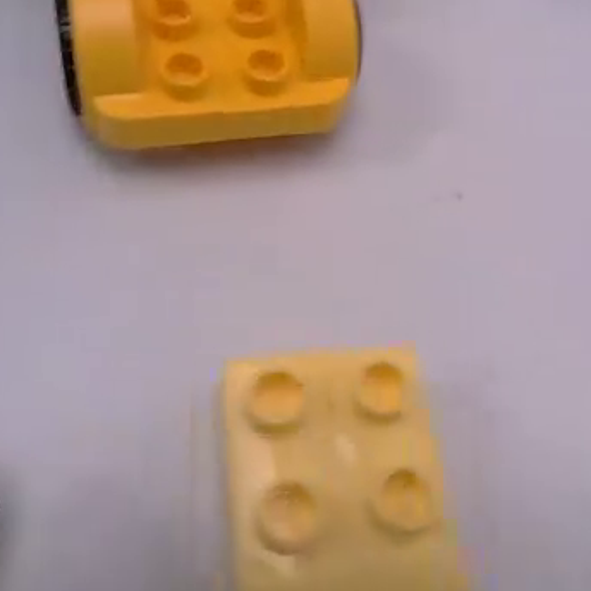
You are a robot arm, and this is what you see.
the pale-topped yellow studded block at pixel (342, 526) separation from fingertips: 0.4 inches
